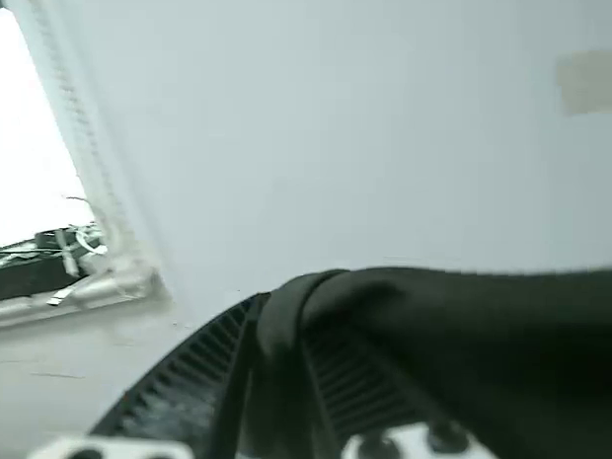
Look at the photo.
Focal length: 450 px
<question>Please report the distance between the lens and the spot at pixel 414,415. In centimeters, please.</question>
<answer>8.5 cm</answer>
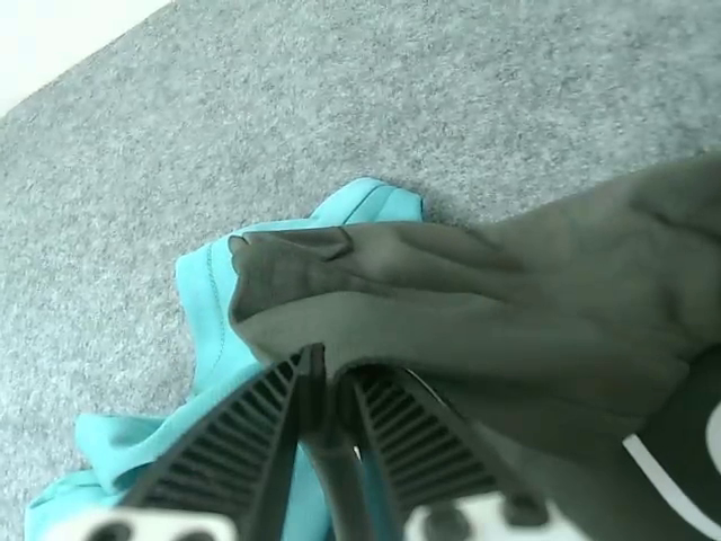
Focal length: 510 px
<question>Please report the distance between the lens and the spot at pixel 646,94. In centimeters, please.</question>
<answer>21.6 cm</answer>
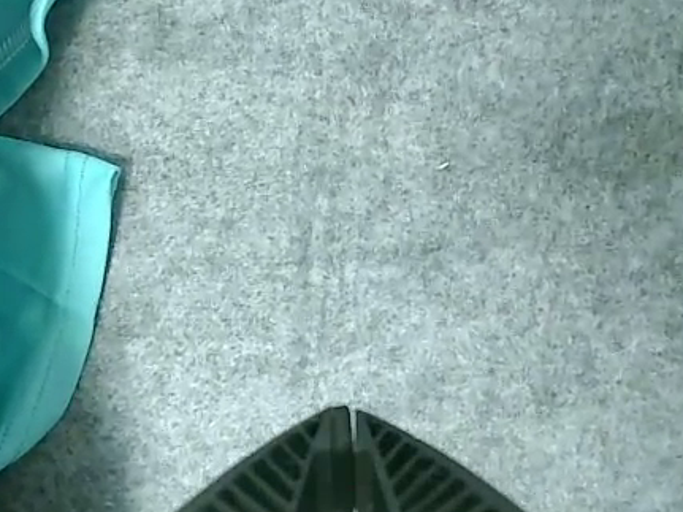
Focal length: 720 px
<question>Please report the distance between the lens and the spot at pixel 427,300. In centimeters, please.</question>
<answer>21.9 cm</answer>
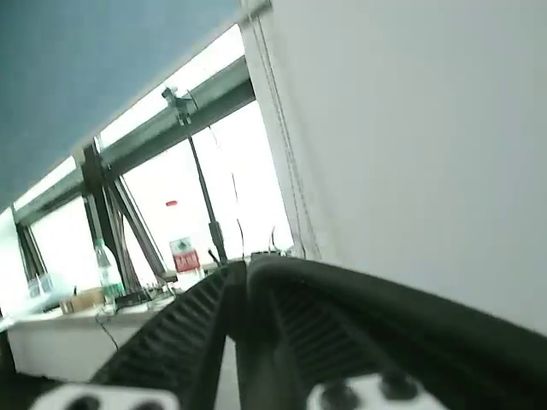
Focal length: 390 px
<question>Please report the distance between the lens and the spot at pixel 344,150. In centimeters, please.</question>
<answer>57.5 cm</answer>
